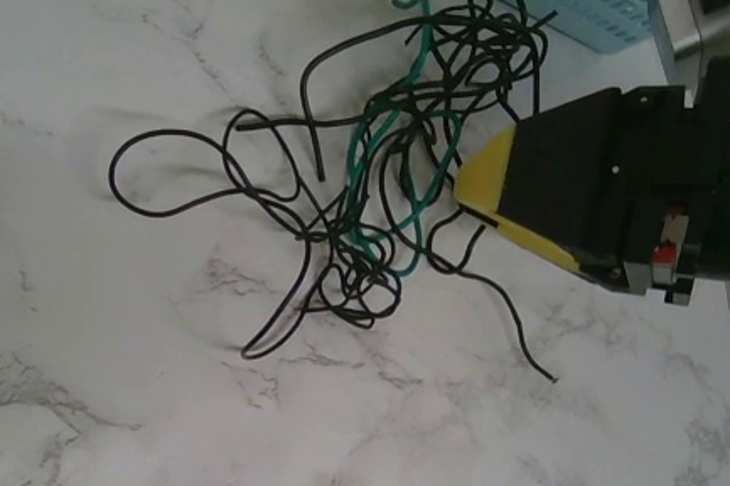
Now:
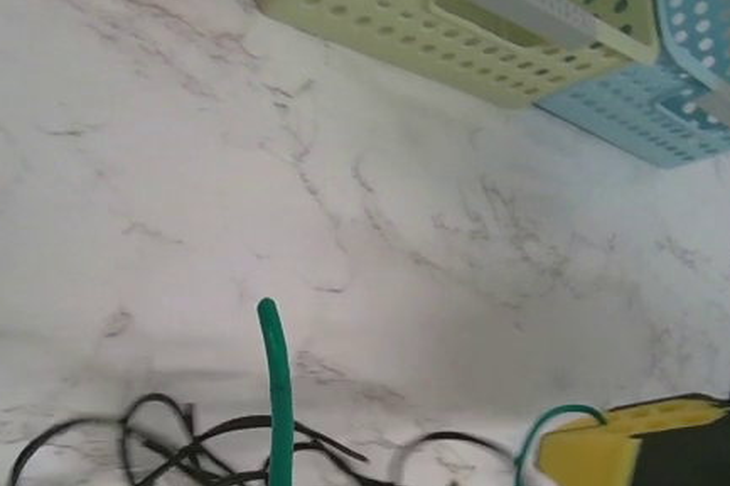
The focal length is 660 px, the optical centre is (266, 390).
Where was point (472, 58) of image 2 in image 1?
out of view
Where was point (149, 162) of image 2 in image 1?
[0, 36]
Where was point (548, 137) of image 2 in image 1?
hidden
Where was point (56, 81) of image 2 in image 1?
out of view
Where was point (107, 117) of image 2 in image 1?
out of view
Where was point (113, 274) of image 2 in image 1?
out of view
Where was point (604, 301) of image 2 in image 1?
hidden
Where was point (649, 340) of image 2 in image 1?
hidden
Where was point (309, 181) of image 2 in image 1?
[206, 61]
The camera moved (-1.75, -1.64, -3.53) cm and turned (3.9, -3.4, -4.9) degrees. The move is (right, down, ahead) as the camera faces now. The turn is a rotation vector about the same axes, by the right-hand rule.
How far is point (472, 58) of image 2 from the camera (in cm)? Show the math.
Same point in image 1: out of view, so can't triangulate
Estimated depth ≈ 33.6 cm
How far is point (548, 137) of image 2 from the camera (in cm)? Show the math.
Same point in image 1: hidden, so can't triangulate
Estimated depth ≈ 42.4 cm
